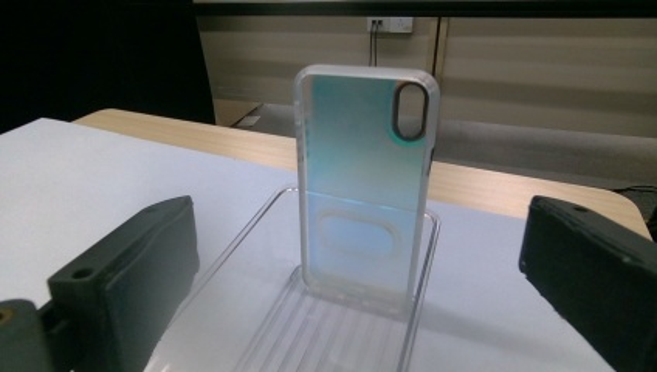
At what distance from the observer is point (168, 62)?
115.1 cm

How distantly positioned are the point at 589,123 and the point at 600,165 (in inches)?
16.07

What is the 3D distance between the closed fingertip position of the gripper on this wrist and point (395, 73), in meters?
0.077

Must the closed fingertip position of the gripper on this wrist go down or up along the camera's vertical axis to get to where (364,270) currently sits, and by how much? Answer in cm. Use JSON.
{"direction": "down", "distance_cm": 5.1}

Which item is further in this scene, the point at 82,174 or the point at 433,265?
the point at 82,174

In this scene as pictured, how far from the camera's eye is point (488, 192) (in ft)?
1.144

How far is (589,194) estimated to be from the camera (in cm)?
33.7

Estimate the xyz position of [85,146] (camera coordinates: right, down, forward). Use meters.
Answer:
(-0.320, -0.051, 0.443)

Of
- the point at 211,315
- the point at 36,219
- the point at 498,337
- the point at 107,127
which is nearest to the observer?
the point at 498,337

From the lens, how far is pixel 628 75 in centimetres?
110.6

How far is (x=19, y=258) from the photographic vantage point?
28.1 cm

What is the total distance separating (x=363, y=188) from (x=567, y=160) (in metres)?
1.756

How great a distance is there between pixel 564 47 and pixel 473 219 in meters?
1.175

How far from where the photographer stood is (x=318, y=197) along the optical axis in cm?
20.5

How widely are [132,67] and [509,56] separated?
4.157ft

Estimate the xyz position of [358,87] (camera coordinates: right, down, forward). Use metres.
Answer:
(0.015, -0.048, 0.164)

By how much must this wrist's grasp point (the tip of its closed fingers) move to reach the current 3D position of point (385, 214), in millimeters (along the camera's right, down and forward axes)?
(24, 10, 83)

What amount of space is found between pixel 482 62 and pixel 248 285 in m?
1.286

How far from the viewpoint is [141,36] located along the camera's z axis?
3.429 ft

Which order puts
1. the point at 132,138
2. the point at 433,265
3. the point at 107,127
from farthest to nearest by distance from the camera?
the point at 107,127, the point at 132,138, the point at 433,265

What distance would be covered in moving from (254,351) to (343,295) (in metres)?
0.066

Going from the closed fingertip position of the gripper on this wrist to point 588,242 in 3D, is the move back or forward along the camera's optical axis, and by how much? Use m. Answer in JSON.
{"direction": "back", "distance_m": 0.042}

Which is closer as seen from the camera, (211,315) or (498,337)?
(498,337)

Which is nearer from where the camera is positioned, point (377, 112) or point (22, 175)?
point (377, 112)

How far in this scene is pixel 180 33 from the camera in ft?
3.836

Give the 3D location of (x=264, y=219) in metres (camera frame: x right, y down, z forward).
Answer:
(-0.057, 0.030, 0.301)

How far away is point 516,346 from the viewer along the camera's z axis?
19.4cm
